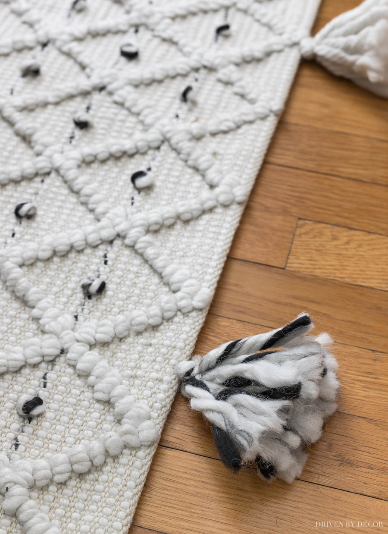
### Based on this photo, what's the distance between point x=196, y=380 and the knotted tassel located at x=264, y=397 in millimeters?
That's roughly 66 millimeters.

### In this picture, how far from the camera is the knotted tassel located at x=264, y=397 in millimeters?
The depth is 637 millimeters.

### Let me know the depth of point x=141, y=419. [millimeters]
That's 654 millimeters.

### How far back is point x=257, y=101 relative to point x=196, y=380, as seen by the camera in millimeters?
Estimated 133 millimeters.

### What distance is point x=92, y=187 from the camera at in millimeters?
Looks like 740 millimeters.

